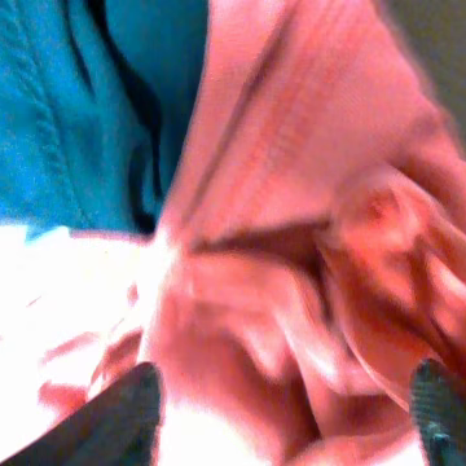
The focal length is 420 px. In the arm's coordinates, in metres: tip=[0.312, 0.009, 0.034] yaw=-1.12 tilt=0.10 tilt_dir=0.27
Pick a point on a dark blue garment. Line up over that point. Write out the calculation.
Dark blue garment: pixel (33, 92)
Spot straight below the gripper: (283, 341)
Offset right in the image ≈ -0.048 m
Offset up in the image ≈ 0.061 m
Image right, in the arm's axes = (cos(yaw), sin(yaw)) = (cos(-1.12), sin(-1.12)) = (0.436, -0.900)
Image up, in the arm's axes = (-sin(yaw), cos(yaw)) = (0.900, 0.436)
Move = offset right * image right + offset up * image up = -0.048 * (0.436, -0.900) + 0.061 * (0.900, 0.436) = (0.034, 0.070) m
Target = tip + move = (0.312, 0.009) + (0.034, 0.070) = (0.346, 0.079) m
Distance to move = sqrt(0.034^2 + 0.070^2) = 0.078 m
Already lined up (within 0.02 m)? 0.078 >= 0.02, so no
